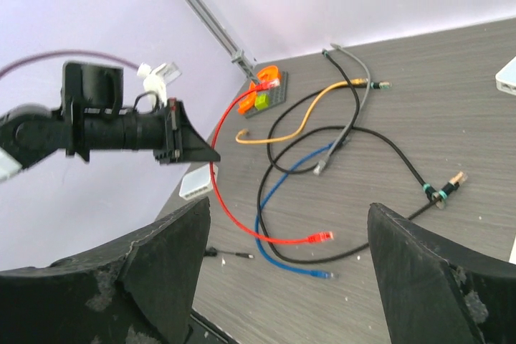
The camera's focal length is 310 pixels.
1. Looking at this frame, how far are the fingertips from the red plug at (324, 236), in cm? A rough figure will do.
Around 36 centimeters, I'd say.
